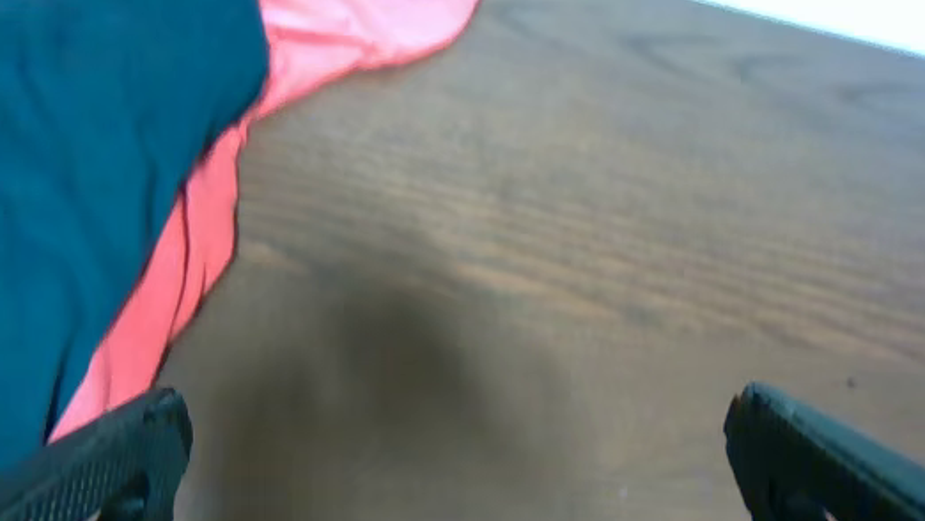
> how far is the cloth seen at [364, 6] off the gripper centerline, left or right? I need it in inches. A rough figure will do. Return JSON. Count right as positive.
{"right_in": -3}
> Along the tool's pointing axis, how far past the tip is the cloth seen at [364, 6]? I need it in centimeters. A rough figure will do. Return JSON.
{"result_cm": 34}
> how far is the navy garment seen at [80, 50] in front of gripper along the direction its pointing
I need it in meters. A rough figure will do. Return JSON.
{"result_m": 0.20}
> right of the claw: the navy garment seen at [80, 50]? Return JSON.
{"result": false}
